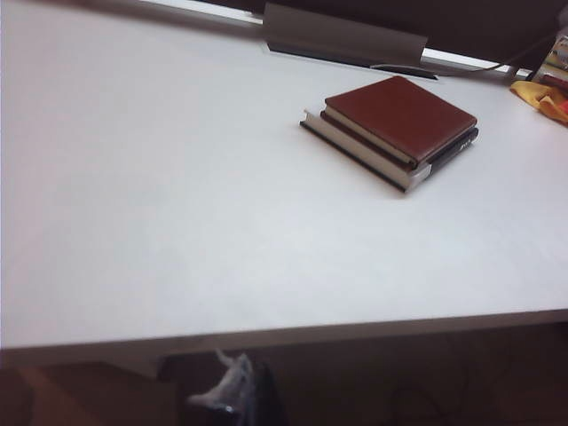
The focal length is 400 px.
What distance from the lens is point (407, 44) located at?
880mm

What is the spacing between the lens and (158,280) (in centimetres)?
30.9

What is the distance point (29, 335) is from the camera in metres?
0.25

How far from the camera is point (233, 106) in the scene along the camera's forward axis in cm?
54.3

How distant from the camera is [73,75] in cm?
49.6

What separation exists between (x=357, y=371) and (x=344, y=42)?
0.86 metres

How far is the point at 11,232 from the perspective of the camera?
0.31 m

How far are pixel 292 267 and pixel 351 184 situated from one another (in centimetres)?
16.4

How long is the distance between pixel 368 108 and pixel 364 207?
0.16 meters

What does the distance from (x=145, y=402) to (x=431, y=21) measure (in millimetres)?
1080

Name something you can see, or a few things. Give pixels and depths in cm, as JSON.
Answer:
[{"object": "black book", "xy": [359, 146], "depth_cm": 50.8}, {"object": "red book", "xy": [399, 116], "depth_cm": 54.6}]

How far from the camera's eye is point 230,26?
77.0 centimetres

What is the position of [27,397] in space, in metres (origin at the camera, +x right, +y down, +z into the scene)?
(-0.586, 0.405, 0.890)

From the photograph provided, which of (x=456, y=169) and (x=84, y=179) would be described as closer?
(x=84, y=179)

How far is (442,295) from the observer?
37.7 cm

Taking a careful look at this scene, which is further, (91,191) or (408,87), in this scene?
(408,87)

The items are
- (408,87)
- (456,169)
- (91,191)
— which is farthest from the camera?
(408,87)

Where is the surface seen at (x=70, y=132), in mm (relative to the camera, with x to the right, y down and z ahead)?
(-226, -83, 414)
